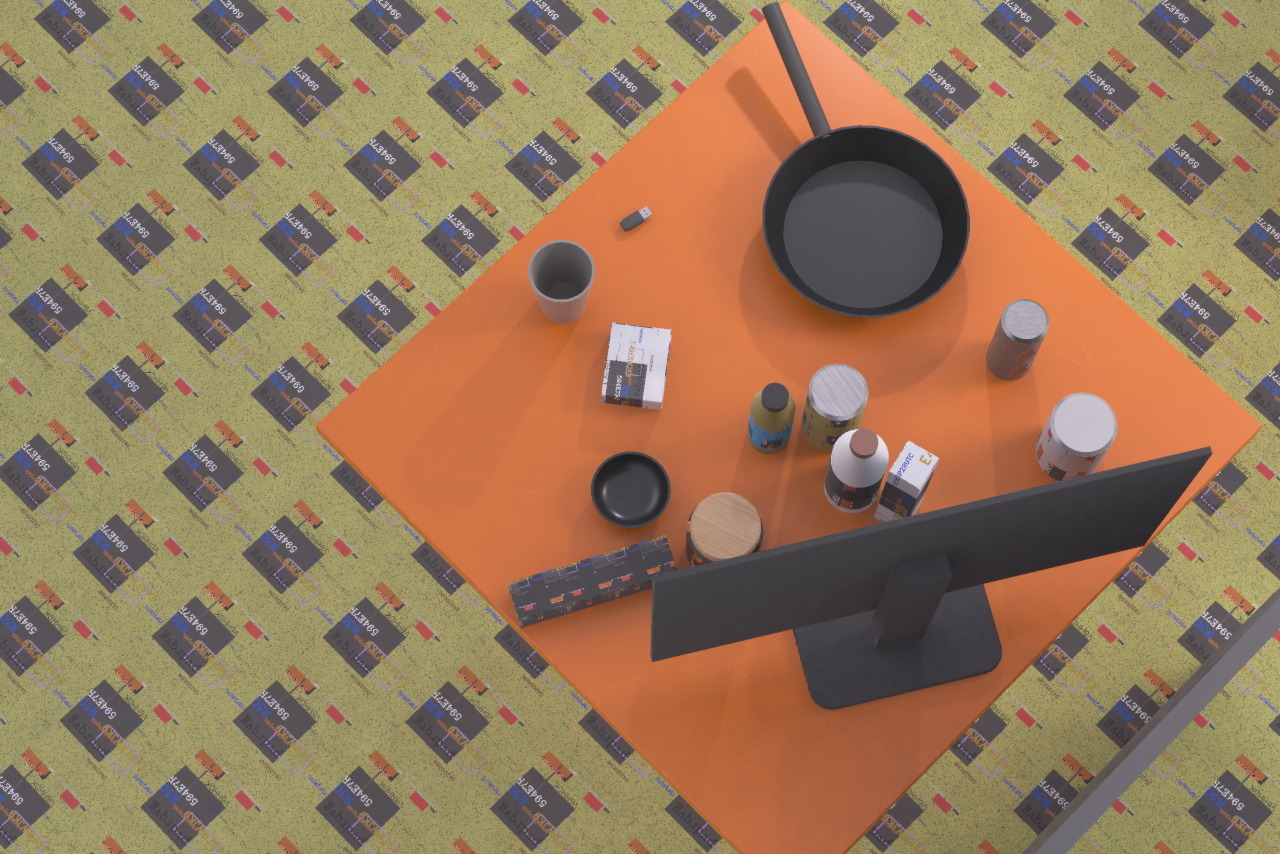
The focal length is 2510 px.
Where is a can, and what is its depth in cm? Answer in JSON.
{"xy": [1076, 436], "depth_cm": 274.9}
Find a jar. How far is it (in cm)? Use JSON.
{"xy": [722, 529], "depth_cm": 273.1}
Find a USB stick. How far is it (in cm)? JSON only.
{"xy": [635, 219], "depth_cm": 293.4}
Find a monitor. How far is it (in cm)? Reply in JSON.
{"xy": [902, 578], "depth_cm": 252.4}
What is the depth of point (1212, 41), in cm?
393.4
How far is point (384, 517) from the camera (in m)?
3.69
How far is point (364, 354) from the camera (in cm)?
377.0
